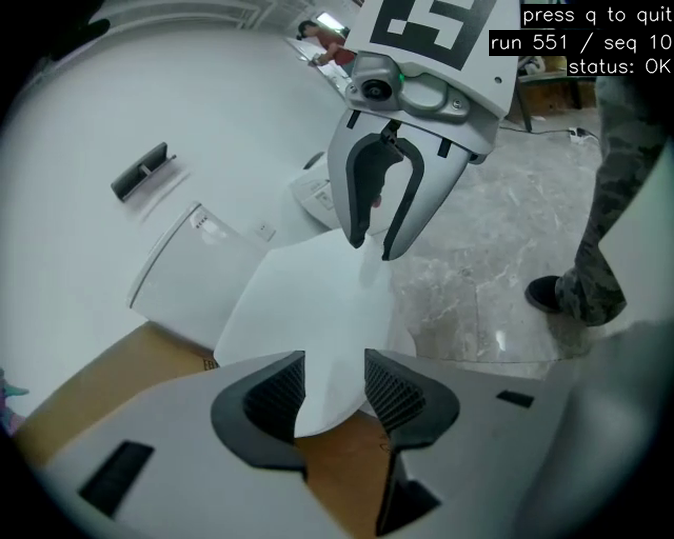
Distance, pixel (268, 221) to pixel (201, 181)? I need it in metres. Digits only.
0.394

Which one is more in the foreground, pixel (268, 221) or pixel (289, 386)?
pixel (289, 386)

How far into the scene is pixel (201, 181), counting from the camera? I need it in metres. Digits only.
0.557

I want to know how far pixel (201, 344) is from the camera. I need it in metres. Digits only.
0.352

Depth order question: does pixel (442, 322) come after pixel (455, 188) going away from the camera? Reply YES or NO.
NO

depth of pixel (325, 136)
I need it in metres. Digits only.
1.270

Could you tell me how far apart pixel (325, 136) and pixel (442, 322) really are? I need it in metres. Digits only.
1.745

